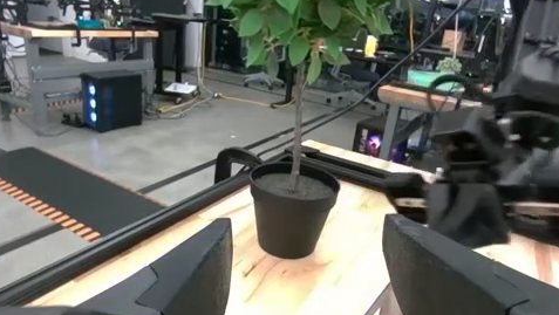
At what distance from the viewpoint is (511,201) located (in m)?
0.328

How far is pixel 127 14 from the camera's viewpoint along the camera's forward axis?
3672mm

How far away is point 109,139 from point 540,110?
11.568 ft

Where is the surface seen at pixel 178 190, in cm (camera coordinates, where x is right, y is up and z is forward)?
(-70.3, -22.9, 262.0)

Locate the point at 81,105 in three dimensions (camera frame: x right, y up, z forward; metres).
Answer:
(-1.959, 0.509, 3.701)

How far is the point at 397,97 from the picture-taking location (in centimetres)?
217.6

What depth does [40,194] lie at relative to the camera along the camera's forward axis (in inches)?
92.40

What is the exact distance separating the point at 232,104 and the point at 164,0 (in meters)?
1.513

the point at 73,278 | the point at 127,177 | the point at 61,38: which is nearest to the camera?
the point at 73,278

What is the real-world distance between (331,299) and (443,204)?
0.184 metres

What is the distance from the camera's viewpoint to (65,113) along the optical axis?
12.084 ft

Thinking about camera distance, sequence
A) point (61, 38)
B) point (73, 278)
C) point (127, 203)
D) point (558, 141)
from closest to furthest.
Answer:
1. point (558, 141)
2. point (73, 278)
3. point (127, 203)
4. point (61, 38)

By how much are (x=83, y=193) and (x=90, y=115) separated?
138.3 centimetres

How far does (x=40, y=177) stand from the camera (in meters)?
2.570

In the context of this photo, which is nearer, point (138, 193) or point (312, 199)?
point (312, 199)

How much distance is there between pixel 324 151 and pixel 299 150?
0.439m

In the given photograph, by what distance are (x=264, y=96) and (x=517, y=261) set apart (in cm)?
531.8

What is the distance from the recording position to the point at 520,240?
649 mm

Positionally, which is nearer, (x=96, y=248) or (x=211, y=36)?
(x=96, y=248)

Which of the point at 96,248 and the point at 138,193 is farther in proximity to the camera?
the point at 138,193

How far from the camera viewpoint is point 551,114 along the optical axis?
0.348 metres

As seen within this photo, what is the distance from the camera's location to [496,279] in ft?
0.220

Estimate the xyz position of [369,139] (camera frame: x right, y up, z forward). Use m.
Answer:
(0.668, 0.130, 2.850)
